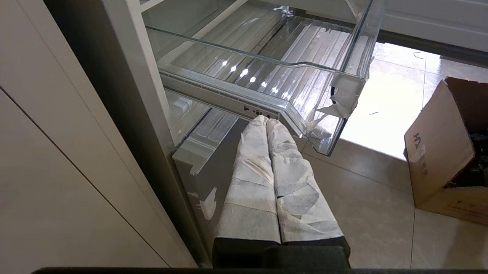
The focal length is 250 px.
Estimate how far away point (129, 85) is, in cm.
32.2
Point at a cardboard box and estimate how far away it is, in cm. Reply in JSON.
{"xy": [453, 114], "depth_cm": 97.9}
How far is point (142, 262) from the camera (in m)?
0.543
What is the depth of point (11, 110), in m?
0.230
